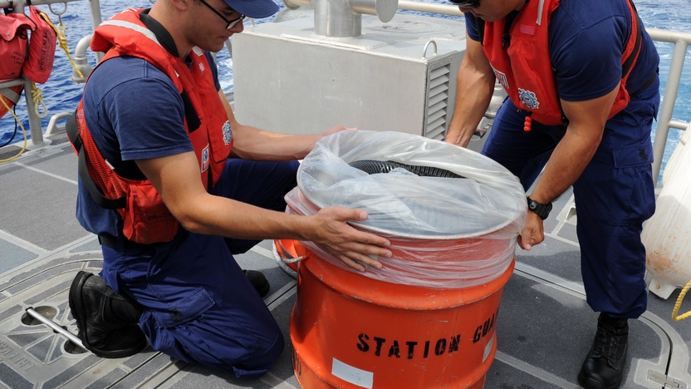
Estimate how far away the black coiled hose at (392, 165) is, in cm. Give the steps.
Edges: (351, 166), (450, 171)
Real size ~ 33.3 cm
Apparent size = sqrt((450 - 351)**2 + (171 - 166)**2) = 99 px
Focal length ~ 580 px
Distance = focal length * real size / apparent size = 580 * 33.3 / 99 = 195.1 cm
